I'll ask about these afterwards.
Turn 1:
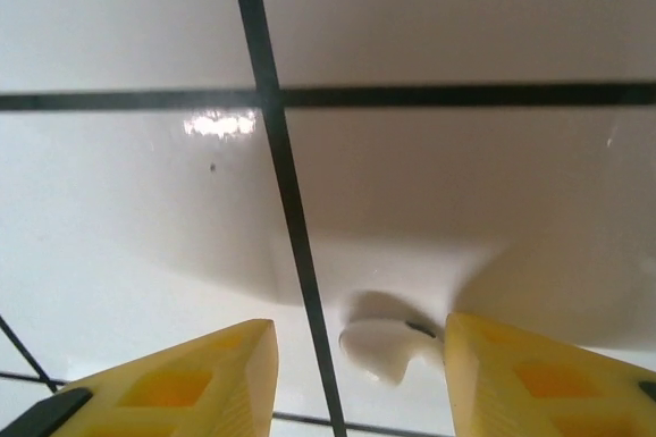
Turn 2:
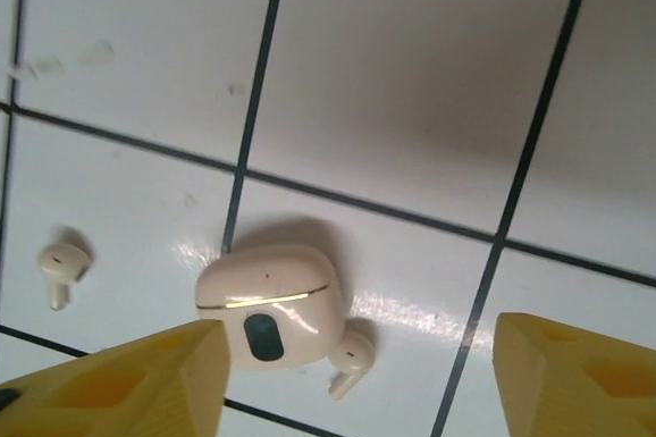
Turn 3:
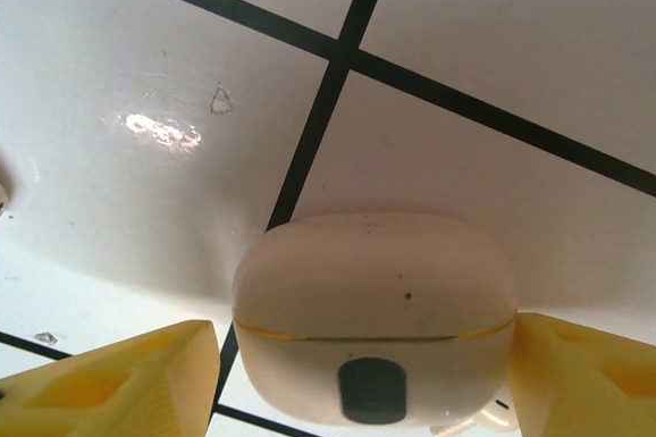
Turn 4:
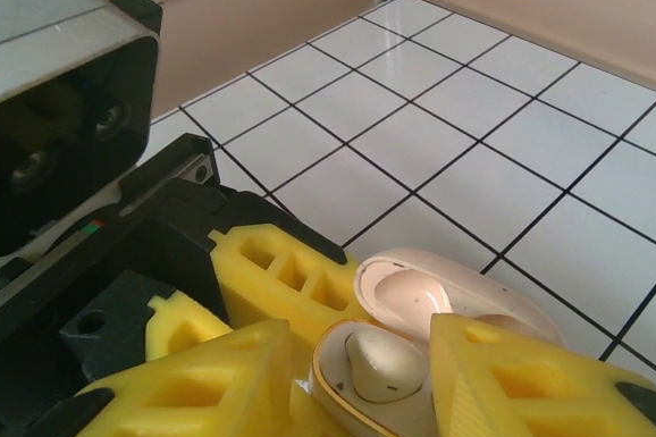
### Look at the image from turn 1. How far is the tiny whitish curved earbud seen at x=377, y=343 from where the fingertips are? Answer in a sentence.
That's about 0.2 inches.

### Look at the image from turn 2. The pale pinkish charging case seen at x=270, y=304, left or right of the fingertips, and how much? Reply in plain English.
Roughly 1.2 inches left for the pale pinkish charging case seen at x=270, y=304.

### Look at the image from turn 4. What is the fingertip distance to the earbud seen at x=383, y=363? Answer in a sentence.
It's 0.4 inches.

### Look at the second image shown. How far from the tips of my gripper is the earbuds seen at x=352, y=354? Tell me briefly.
About 3.2 inches from the earbuds seen at x=352, y=354.

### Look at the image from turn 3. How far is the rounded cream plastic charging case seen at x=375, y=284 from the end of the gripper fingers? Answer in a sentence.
I'd put it at 0.9 inches.

